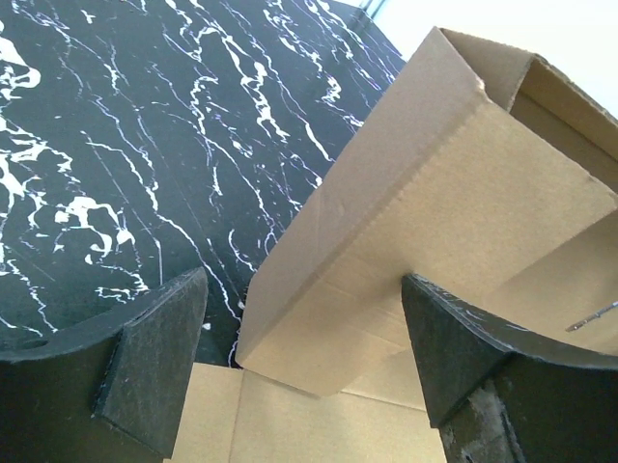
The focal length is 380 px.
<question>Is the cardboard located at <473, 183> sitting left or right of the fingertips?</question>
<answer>Right</answer>
